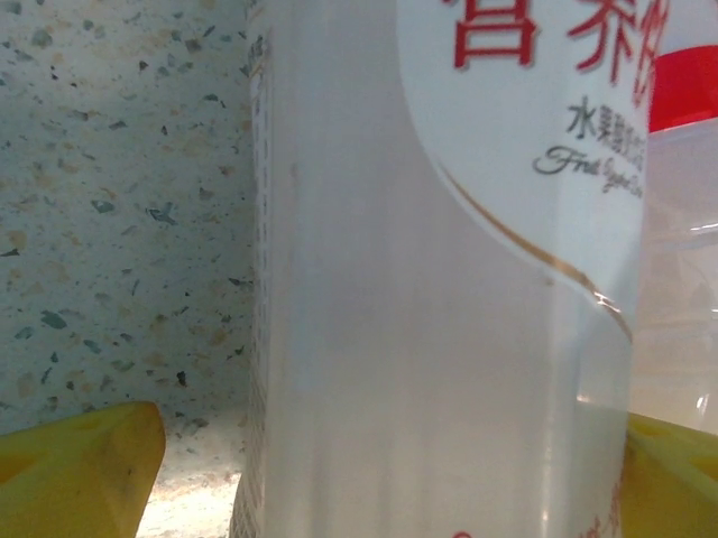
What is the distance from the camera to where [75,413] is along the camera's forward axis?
3.73 inches

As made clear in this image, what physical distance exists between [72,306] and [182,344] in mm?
24

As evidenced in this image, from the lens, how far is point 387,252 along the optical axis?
0.167 feet

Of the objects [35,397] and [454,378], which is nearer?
[454,378]

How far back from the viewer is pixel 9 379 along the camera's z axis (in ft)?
0.298

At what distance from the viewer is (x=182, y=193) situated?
98mm

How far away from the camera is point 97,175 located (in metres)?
0.093

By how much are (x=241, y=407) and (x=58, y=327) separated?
4.3 cm

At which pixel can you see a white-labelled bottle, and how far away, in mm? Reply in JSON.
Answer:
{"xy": [449, 337], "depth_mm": 52}

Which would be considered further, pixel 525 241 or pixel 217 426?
pixel 217 426

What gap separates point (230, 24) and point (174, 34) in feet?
0.041

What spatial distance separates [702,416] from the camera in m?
0.151

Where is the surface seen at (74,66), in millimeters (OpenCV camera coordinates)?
(-59, -42, 90)

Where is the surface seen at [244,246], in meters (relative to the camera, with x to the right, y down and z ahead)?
(-0.027, -0.005, 0.102)

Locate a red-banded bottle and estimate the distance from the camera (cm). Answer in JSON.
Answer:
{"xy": [679, 90], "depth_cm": 8.1}

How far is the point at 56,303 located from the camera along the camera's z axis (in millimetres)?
92

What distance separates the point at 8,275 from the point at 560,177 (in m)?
0.104

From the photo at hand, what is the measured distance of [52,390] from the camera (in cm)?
9.3
